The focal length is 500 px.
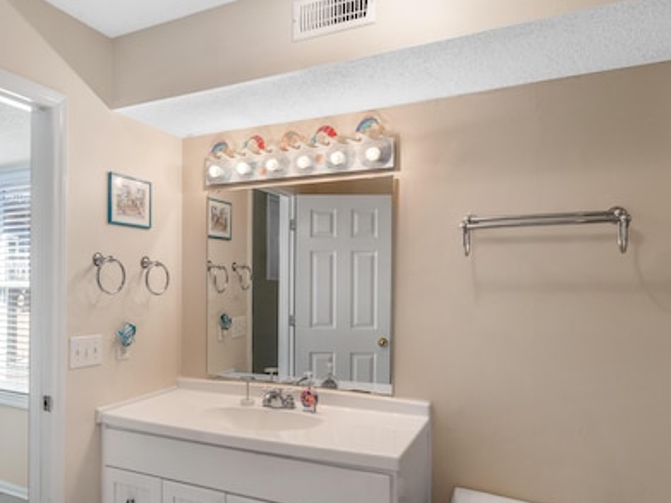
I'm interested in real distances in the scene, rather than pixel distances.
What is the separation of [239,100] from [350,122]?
521 mm

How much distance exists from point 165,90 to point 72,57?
0.39 metres

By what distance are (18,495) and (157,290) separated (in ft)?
6.72

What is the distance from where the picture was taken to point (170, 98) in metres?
2.04

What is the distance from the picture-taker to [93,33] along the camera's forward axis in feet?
6.75

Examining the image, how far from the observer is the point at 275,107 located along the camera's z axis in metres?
2.18

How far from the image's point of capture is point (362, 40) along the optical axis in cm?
178

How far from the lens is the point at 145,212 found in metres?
2.27

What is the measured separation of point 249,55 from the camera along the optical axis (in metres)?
1.92

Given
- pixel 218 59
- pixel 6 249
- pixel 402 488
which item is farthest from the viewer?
pixel 6 249

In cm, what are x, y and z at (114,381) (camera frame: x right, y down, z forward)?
(-98, 58, 205)

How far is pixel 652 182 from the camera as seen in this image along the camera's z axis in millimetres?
1916

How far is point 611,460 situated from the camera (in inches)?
74.7

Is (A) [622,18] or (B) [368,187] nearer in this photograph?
(A) [622,18]

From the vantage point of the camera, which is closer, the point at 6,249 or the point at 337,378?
the point at 337,378

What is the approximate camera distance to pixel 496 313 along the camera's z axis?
6.77ft

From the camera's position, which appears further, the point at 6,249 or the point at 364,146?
the point at 6,249

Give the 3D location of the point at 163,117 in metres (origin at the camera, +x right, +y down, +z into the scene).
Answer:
(-0.80, -0.62, 2.25)

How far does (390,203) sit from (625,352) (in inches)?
39.8

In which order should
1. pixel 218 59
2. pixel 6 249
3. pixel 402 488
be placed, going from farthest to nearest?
pixel 6 249 > pixel 218 59 > pixel 402 488

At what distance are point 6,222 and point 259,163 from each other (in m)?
2.09

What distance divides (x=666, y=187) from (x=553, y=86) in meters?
0.53

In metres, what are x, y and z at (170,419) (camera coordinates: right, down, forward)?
(-0.67, 0.69, 1.91)
